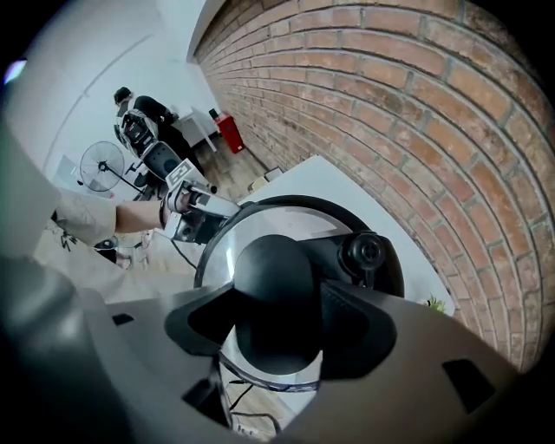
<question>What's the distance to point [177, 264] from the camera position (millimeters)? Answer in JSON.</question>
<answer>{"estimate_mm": 1218}</answer>
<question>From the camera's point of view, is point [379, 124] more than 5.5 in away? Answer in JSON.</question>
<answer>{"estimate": true}</answer>
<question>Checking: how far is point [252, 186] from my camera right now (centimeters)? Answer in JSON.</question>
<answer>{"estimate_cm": 90.8}</answer>
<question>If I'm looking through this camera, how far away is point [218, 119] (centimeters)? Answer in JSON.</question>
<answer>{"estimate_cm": 141.6}</answer>
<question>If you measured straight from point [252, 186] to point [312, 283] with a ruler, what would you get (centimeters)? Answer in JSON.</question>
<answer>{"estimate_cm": 88.2}</answer>
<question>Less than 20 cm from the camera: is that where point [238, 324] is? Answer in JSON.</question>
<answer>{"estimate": true}</answer>
